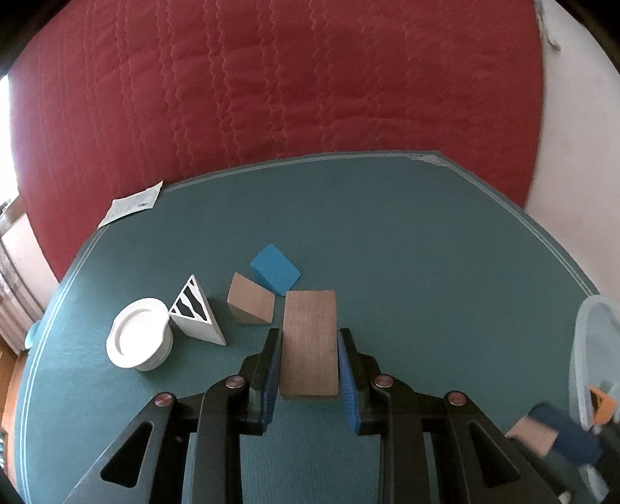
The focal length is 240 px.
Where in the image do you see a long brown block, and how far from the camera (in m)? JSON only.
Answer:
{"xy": [310, 344], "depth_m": 0.105}

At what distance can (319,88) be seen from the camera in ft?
1.304

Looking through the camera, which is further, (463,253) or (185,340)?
(463,253)

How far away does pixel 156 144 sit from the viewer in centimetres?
39.3

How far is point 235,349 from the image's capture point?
0.159 metres

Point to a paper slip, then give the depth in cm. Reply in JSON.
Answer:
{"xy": [130, 203], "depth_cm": 38.2}

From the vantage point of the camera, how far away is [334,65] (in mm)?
372

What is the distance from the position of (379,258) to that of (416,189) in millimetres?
182

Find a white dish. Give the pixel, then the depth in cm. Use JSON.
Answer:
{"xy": [138, 339], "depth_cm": 14.1}

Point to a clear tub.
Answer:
(596,342)

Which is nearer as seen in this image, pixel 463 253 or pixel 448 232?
pixel 463 253

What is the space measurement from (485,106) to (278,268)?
675 mm

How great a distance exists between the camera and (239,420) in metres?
0.057

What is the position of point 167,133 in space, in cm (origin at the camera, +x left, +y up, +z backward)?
(28.4, 24.4, -38.7)

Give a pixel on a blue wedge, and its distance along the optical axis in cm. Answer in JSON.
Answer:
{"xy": [276, 269], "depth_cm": 19.7}

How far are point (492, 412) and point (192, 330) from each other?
0.218 m

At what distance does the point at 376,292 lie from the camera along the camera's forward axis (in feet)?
0.627

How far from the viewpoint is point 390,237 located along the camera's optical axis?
0.247m

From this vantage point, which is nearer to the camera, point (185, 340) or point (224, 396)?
point (224, 396)

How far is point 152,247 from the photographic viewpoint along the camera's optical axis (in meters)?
0.270

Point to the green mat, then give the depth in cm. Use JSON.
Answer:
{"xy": [410, 271], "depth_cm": 20.7}

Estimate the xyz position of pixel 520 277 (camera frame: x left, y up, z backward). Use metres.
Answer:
(-0.221, -0.022, -0.185)

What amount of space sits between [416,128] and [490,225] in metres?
0.320
